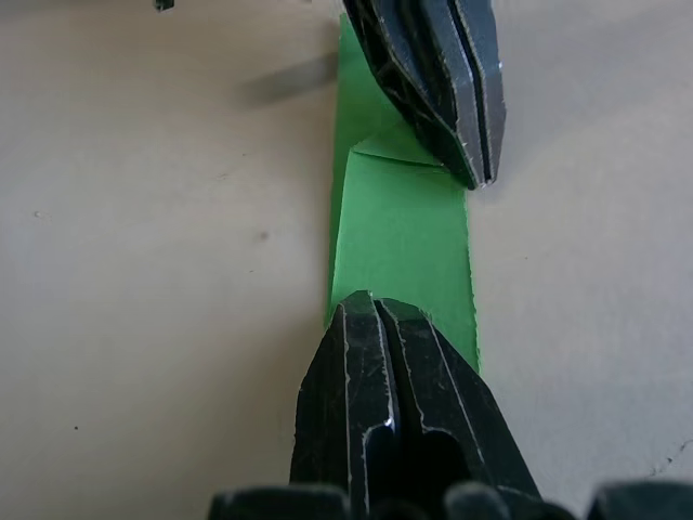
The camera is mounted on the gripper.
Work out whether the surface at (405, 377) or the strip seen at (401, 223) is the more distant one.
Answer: the strip seen at (401, 223)
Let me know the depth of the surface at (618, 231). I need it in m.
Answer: roughly 0.109 meters
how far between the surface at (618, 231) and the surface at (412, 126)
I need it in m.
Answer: roughly 0.062 meters
